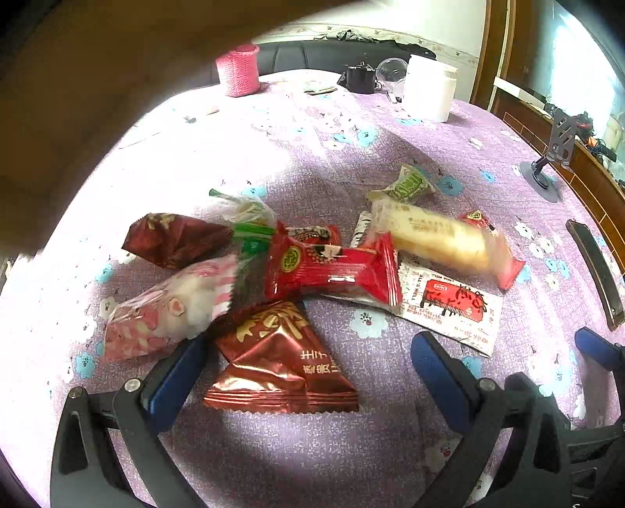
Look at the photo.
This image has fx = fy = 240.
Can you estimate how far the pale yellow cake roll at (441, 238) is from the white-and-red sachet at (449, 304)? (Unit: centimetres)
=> 4 cm
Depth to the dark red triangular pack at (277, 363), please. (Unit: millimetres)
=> 75 mm
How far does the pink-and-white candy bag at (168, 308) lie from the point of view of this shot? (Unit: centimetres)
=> 8 cm
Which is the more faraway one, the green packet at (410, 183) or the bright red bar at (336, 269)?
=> the green packet
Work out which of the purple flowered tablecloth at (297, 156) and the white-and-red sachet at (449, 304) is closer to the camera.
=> the white-and-red sachet
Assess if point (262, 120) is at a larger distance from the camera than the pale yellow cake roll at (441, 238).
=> yep
